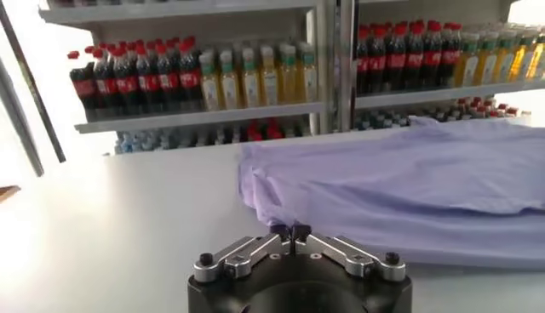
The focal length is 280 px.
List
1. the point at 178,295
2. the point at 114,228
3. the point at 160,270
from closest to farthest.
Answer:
1. the point at 178,295
2. the point at 160,270
3. the point at 114,228

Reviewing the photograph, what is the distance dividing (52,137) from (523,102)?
193.4 cm

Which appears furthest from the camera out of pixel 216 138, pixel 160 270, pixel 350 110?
pixel 216 138

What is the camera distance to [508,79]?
110.1cm

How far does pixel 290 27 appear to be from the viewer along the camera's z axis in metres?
1.256

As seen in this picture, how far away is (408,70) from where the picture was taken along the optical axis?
3.463ft

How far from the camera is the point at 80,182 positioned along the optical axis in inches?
16.93

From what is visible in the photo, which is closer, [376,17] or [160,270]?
[160,270]

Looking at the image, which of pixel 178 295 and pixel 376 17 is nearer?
pixel 178 295

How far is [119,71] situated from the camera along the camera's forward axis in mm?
938

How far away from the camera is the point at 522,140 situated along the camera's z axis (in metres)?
0.468

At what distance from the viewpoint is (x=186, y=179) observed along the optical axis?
41.9cm

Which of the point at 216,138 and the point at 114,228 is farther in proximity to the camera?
the point at 216,138

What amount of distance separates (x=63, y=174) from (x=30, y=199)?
73 mm

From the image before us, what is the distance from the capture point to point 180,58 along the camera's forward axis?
966mm

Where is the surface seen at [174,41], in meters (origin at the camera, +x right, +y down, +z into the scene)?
(-0.401, -0.472, 1.113)

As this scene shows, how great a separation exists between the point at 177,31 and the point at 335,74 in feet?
2.422

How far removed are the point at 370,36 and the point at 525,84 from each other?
2.167ft

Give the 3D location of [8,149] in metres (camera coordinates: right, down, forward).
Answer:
(-1.585, -0.059, 1.649)

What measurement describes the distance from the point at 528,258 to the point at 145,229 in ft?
1.236

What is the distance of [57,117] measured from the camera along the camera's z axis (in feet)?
5.180

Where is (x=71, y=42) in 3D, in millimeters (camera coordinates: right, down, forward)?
(-1026, -588, 1391)

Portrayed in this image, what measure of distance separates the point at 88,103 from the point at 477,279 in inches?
45.42
